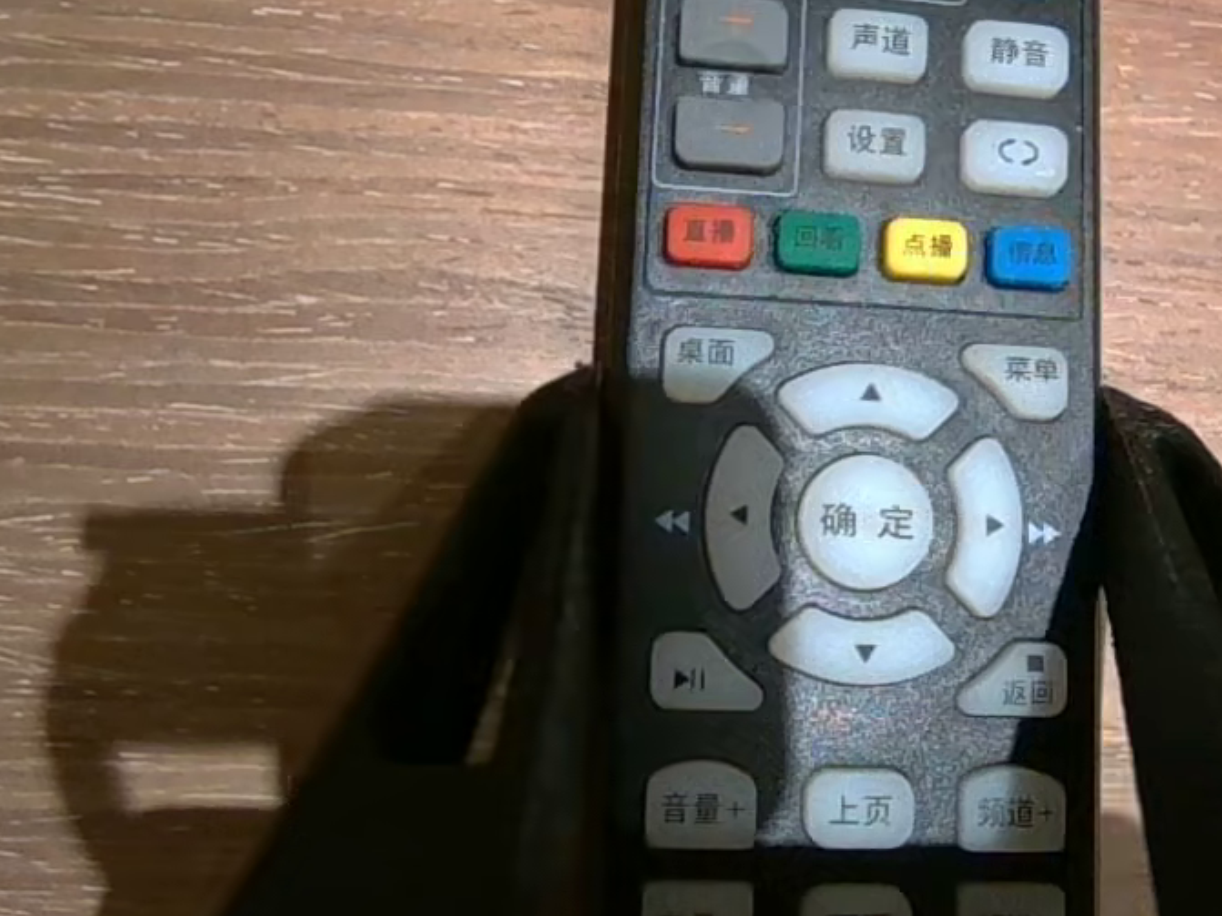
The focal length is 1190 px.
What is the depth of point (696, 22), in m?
0.113
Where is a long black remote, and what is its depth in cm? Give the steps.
Pixel: (855, 264)
Edges: (607, 449), (1093, 449)
Span in the image = 1093 - 607 = 486 px
True span ≈ 3.8 cm
Depth = focal length × true span / span in the image = 1190 × 3.8 / 486 = 9.3 cm
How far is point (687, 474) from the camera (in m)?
0.089
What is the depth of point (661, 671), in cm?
8.6
